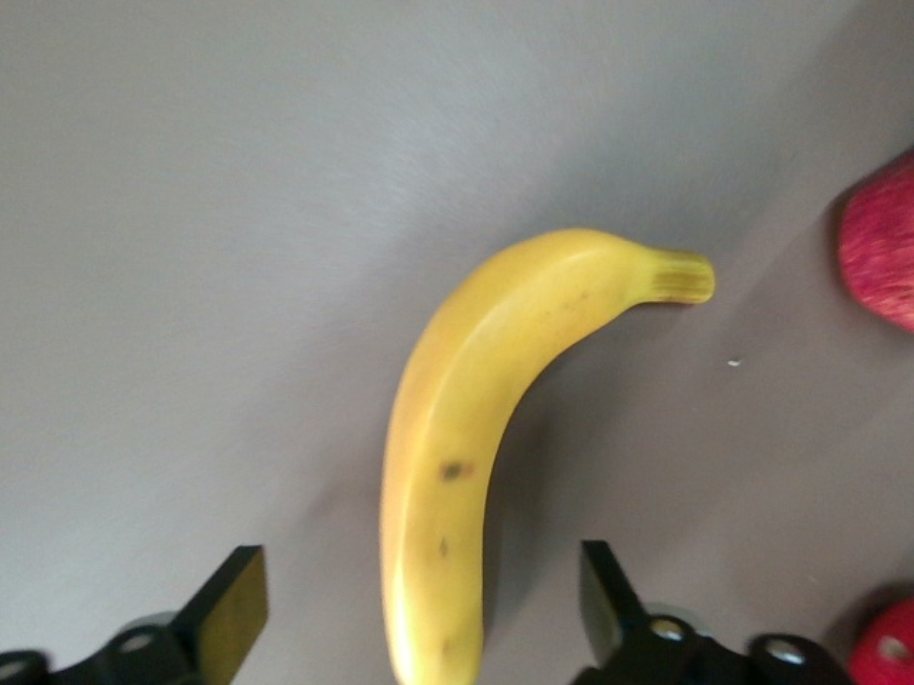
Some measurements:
Q1. For a student exercise: find the displacement, in the gripper frame, from the fingertips to the banana at (471, 457). Round it.
A1. 1 cm right, then 3 cm up, then 1 cm forward.

